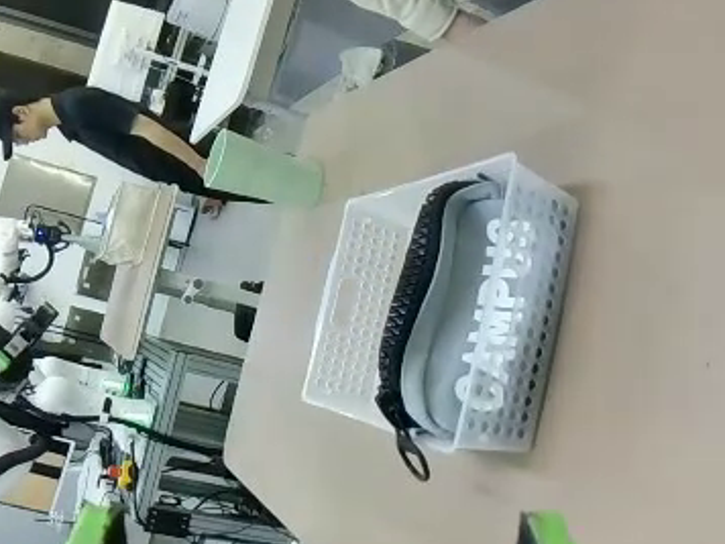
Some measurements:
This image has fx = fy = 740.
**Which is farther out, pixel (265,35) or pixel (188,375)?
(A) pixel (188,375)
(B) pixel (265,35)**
(A) pixel (188,375)

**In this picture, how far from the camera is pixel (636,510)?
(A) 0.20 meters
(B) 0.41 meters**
(B) 0.41 meters

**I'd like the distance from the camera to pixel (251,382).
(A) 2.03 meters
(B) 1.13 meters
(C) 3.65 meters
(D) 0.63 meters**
(B) 1.13 meters

